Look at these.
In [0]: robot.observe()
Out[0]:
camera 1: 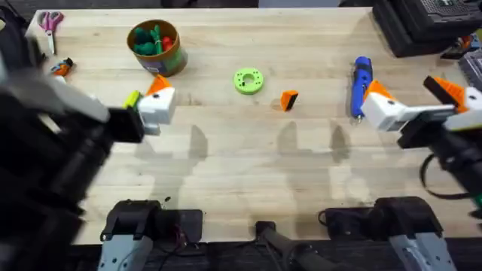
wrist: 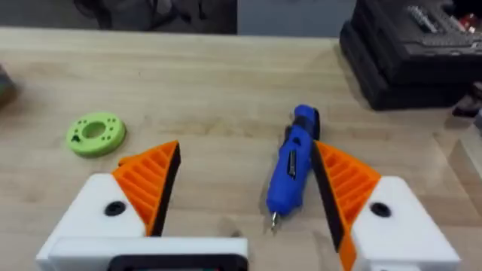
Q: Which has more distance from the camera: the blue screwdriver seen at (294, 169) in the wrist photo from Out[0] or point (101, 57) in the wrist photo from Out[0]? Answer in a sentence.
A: For point (101, 57) in the wrist photo from Out[0] versus the blue screwdriver seen at (294, 169) in the wrist photo from Out[0], the deeper object is point (101, 57) in the wrist photo from Out[0].
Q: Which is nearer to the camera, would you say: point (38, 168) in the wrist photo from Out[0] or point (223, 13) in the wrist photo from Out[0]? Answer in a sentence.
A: Out of point (38, 168) in the wrist photo from Out[0] and point (223, 13) in the wrist photo from Out[0], closest to the camera is point (38, 168) in the wrist photo from Out[0].
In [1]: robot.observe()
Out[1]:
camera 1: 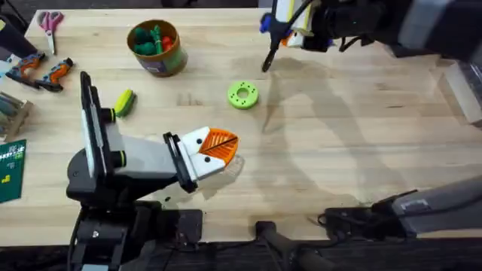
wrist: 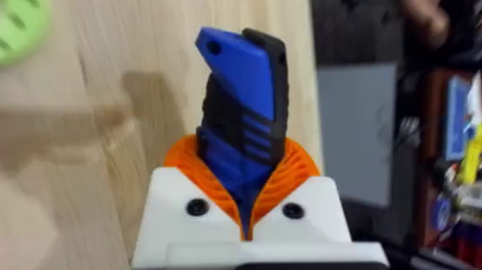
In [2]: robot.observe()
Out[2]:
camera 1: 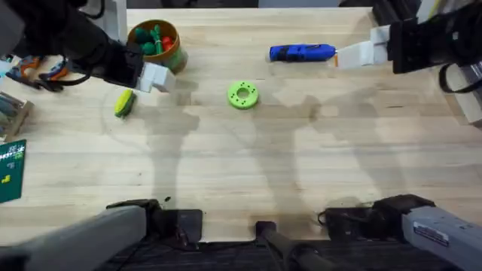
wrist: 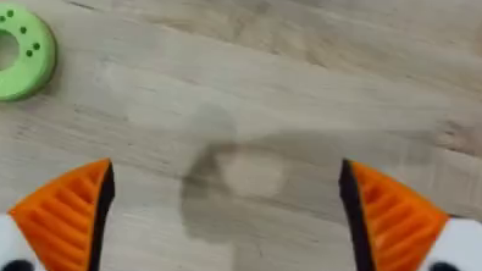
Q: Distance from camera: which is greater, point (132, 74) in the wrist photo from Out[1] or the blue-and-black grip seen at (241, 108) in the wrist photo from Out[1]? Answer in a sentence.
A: Of point (132, 74) in the wrist photo from Out[1] and the blue-and-black grip seen at (241, 108) in the wrist photo from Out[1], the one farther from the camera is point (132, 74) in the wrist photo from Out[1].
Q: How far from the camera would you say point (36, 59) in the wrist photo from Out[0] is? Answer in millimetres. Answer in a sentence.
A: Seen from the camera, point (36, 59) in the wrist photo from Out[0] lies at a depth of 612 mm.
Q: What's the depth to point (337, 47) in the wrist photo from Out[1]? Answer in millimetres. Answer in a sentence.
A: The camera is separated from point (337, 47) in the wrist photo from Out[1] by 2018 mm.
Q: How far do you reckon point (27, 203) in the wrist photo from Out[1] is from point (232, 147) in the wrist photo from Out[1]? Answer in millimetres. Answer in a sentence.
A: The distance from point (27, 203) in the wrist photo from Out[1] to point (232, 147) in the wrist photo from Out[1] is 186 mm.
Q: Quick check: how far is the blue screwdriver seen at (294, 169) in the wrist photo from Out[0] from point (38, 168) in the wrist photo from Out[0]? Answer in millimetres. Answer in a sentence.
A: The distance from the blue screwdriver seen at (294, 169) in the wrist photo from Out[0] to point (38, 168) in the wrist photo from Out[0] is 401 mm.
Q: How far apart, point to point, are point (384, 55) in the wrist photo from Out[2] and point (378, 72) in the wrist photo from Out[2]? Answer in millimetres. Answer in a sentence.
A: In the real scene, point (384, 55) in the wrist photo from Out[2] and point (378, 72) in the wrist photo from Out[2] are separated by 17 mm, point to point.
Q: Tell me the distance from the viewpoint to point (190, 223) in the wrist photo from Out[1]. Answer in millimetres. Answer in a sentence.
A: Point (190, 223) in the wrist photo from Out[1] lies at roughly 126 mm from the camera.
